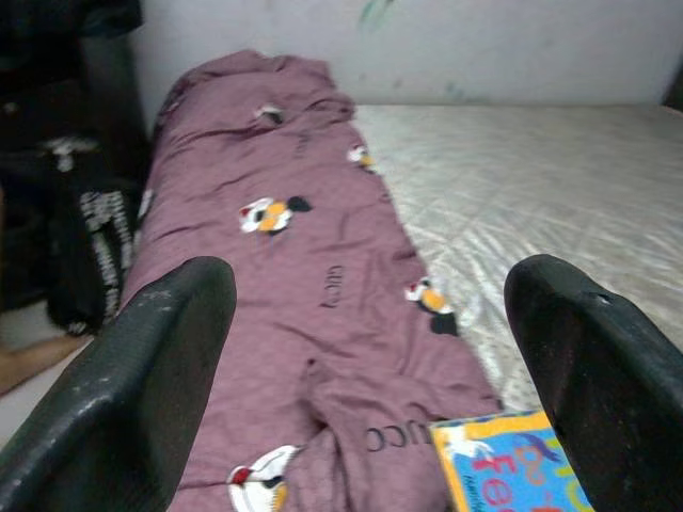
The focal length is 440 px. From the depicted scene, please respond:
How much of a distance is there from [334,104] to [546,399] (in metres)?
1.15

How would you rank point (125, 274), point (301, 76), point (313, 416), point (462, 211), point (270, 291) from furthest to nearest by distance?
point (301, 76) > point (125, 274) > point (462, 211) > point (270, 291) > point (313, 416)

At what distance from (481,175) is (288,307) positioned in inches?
24.01

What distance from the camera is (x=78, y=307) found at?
98.8 cm

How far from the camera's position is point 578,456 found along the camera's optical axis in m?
0.07

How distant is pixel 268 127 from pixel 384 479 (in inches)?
32.91

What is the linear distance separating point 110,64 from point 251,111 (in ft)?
1.03

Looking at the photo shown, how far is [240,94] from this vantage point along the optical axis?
42.44 inches

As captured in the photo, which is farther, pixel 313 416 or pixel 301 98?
pixel 301 98

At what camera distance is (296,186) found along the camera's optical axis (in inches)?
32.88

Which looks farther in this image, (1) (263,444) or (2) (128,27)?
(2) (128,27)

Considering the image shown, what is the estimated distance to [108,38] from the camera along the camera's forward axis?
867 millimetres

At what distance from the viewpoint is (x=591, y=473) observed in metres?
0.07

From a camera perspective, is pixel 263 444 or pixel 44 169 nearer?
pixel 263 444

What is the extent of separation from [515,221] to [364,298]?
1.296ft

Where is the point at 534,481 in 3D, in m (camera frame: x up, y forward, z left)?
(-0.207, 0.398, -0.174)

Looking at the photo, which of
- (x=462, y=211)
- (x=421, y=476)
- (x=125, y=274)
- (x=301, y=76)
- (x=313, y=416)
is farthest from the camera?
(x=301, y=76)

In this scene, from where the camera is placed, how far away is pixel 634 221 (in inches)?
33.71

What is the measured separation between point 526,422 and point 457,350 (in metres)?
0.11

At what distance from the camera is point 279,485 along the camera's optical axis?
37.5 cm

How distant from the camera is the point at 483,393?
1.564ft

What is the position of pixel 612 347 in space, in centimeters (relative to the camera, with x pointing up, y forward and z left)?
(-1.4, 6.4, -4.0)

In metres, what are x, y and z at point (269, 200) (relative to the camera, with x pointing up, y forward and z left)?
(0.101, 0.788, 0.134)
